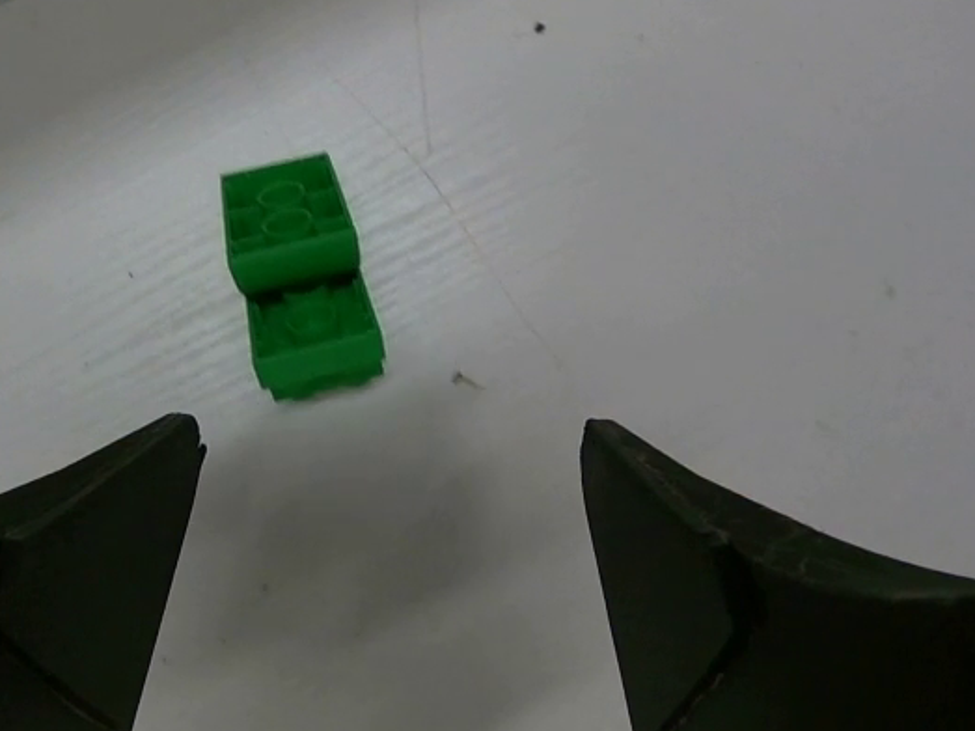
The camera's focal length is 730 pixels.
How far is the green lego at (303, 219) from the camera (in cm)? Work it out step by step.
True span ~ 3.1 cm
Edge pixels: (226, 238), (346, 210)
Apparent span = sqrt((346 - 226)**2 + (238 - 210)**2) = 123 px
Depth = focal length * true span / apparent span = 730 * 3.1 / 123 = 18.4 cm
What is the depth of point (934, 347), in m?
0.249
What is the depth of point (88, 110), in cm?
21.9
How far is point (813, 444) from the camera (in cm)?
24.4
